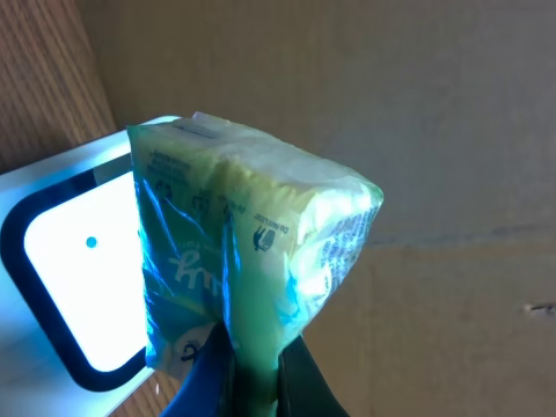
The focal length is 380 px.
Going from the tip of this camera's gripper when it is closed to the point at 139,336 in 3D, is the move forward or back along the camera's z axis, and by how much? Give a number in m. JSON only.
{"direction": "forward", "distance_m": 0.040}

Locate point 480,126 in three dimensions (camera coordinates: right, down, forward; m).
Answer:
(0.095, -0.038, 0.179)

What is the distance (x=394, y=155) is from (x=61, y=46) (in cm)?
19.2

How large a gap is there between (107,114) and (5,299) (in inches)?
6.11

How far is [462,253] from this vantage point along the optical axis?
19.6 cm

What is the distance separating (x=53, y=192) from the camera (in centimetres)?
11.0

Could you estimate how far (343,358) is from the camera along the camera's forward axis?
238mm

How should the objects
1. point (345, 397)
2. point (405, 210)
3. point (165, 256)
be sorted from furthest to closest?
point (345, 397), point (405, 210), point (165, 256)

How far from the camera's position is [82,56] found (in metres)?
0.218

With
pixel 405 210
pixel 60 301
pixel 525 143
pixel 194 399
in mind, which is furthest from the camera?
pixel 405 210

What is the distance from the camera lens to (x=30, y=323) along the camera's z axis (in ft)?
0.350

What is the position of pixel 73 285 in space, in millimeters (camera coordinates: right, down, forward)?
(-65, 24, 117)

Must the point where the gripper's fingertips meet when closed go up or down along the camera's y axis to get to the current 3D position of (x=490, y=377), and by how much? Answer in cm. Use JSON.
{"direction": "down", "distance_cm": 5.8}

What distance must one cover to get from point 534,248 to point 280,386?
0.168 m

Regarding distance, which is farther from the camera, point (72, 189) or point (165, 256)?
point (72, 189)

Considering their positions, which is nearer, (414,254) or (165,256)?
(165,256)

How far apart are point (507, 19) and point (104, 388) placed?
0.710ft

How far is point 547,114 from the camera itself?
0.168 m

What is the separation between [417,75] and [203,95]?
120mm

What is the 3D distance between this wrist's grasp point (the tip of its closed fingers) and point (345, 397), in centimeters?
18.1

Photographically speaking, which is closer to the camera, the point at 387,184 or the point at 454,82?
the point at 454,82

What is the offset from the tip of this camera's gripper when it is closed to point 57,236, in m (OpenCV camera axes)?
(-0.065, -0.026, 0.018)

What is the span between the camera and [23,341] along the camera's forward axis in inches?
4.17

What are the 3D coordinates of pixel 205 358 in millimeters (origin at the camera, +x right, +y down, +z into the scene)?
(-14, 29, 73)

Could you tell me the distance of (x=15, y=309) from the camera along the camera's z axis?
0.341ft

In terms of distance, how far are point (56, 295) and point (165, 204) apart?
58 mm

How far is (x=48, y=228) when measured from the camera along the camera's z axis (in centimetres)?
11.1
